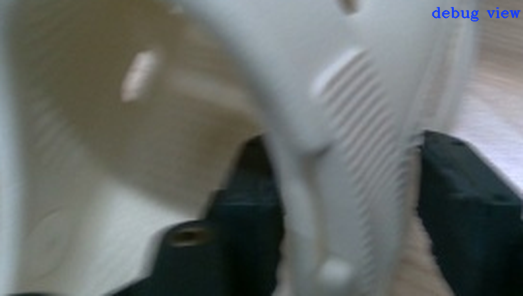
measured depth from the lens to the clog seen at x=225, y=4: 2.5 inches
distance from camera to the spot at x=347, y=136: 2.8 inches
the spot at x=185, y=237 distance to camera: 2.8 inches
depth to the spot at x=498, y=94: 5.4 inches
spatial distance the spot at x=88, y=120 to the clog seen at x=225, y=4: 3.4 inches
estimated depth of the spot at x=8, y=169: 4.2 inches
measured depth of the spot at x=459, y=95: 5.5 inches
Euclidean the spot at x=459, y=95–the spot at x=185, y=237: 4.4 inches
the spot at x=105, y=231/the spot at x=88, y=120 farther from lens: The spot at x=105, y=231
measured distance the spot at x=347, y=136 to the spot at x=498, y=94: 3.8 inches
